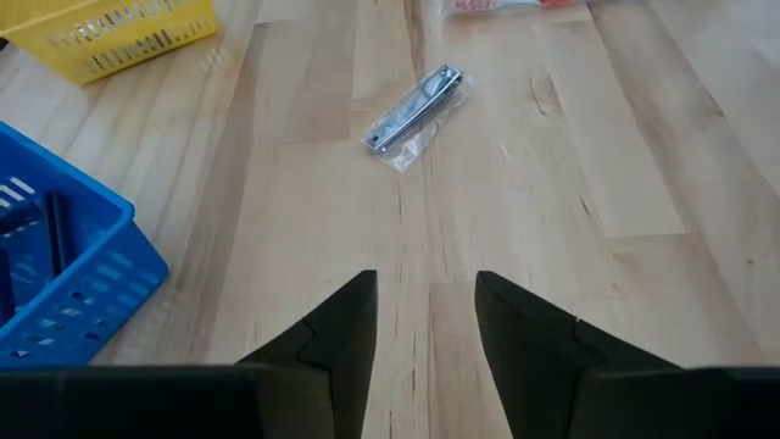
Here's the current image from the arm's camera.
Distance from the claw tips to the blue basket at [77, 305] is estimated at 160 mm.
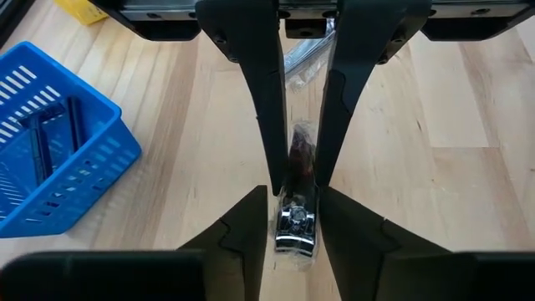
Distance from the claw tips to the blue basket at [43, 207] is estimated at 173 mm.
